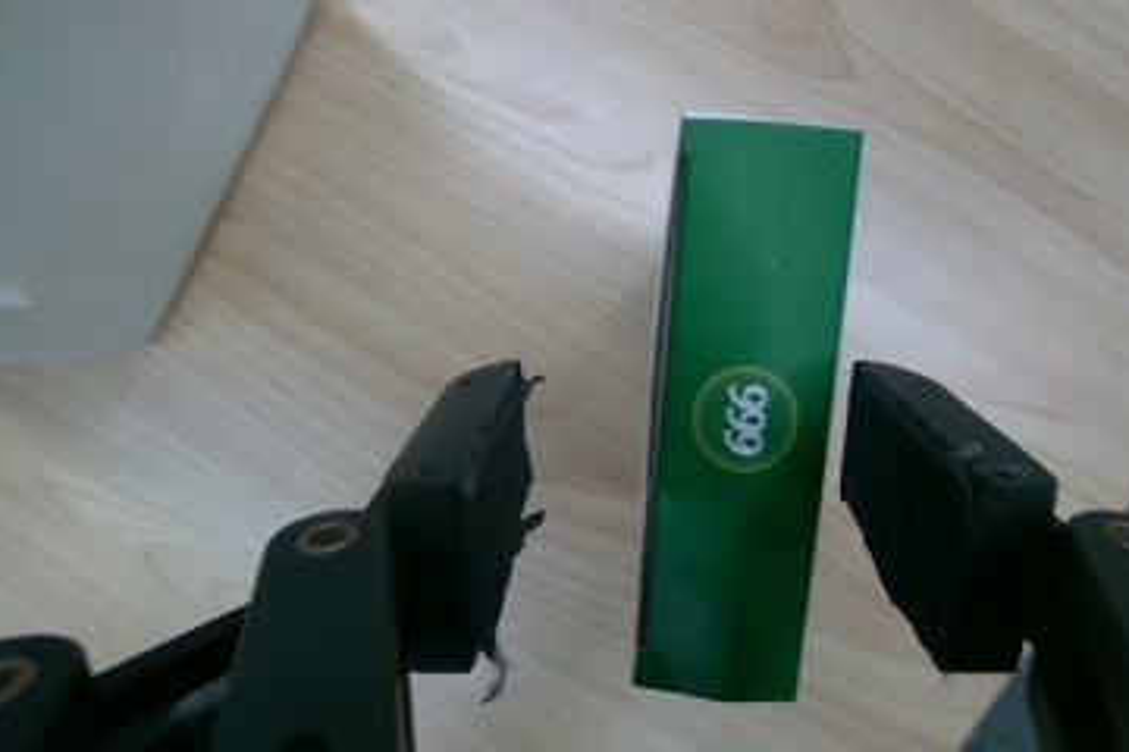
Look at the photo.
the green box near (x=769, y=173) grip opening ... 2.7 cm
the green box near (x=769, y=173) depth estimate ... 10.4 cm
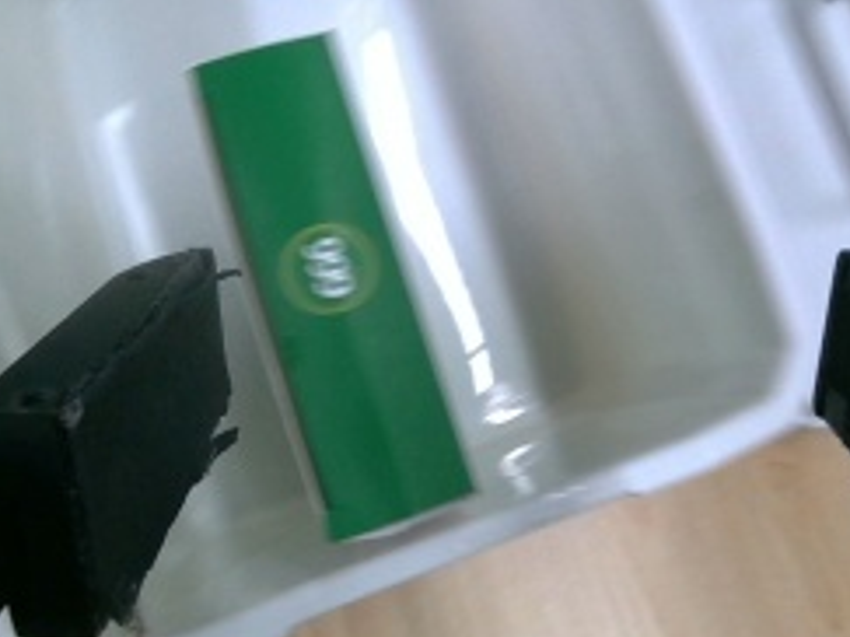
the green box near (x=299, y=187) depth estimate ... 13.1 cm
